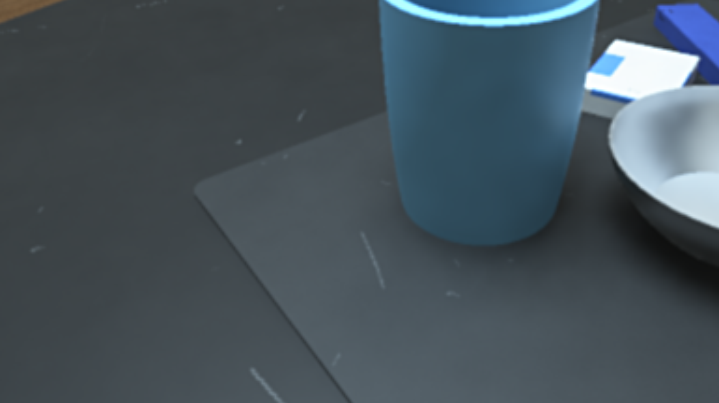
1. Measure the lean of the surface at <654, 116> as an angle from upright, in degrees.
25°.
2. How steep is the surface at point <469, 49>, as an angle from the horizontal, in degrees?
90°.
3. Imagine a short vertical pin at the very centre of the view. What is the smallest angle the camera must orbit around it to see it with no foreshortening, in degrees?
38°.
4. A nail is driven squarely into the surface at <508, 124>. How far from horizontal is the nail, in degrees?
2°.
